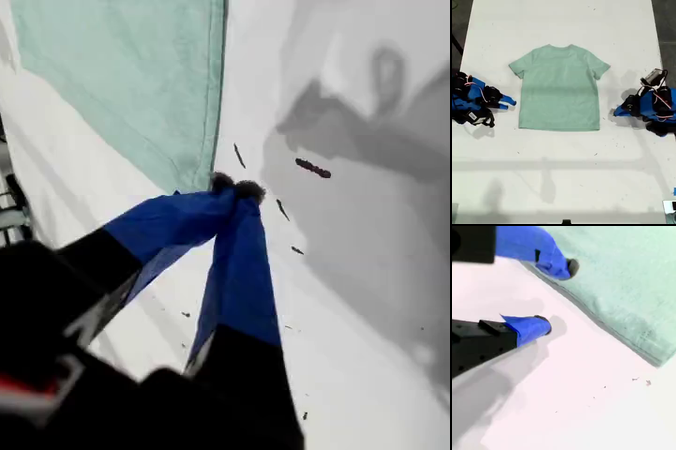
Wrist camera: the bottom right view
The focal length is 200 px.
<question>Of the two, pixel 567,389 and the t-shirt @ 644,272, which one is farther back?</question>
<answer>The t-shirt @ 644,272.</answer>
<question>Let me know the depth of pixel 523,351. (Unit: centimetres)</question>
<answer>14.9 cm.</answer>
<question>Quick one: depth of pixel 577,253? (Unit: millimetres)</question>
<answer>191 mm.</answer>
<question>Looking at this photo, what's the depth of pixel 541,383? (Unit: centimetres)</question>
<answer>13.3 cm.</answer>
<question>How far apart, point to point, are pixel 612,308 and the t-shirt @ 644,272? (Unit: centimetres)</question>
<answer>5.0 cm.</answer>
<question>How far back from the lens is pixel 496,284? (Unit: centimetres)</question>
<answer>19.5 cm.</answer>
